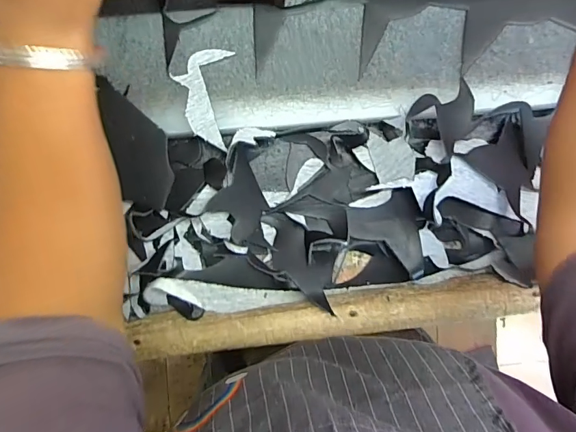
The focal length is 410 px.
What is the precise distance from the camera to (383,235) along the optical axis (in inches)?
17.96

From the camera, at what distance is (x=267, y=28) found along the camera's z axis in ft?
1.424

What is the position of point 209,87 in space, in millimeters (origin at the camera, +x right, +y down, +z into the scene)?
(-83, -137, 435)

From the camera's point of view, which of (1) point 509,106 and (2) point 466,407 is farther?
(1) point 509,106

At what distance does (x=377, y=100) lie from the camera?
1.450ft

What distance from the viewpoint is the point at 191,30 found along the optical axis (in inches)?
17.03

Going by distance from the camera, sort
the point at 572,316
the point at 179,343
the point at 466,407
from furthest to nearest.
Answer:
1. the point at 179,343
2. the point at 572,316
3. the point at 466,407

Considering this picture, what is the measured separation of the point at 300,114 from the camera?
43.9 cm

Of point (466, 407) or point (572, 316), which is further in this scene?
point (572, 316)

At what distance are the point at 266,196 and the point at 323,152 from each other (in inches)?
3.33

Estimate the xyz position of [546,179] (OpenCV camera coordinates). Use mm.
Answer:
(201, -28, 317)

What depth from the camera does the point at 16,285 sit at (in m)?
0.241

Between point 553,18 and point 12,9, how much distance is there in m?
0.509

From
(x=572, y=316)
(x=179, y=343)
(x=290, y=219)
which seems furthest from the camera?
(x=290, y=219)

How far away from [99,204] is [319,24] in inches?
12.02

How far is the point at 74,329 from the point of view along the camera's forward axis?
254 mm

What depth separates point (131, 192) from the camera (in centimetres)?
45.4

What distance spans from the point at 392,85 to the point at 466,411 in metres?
0.327

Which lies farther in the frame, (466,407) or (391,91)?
(391,91)

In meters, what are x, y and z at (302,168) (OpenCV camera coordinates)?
(0.016, -0.055, 0.473)

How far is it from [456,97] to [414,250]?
0.571 ft

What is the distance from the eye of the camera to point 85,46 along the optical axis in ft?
0.768

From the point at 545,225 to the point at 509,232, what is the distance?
0.149 m
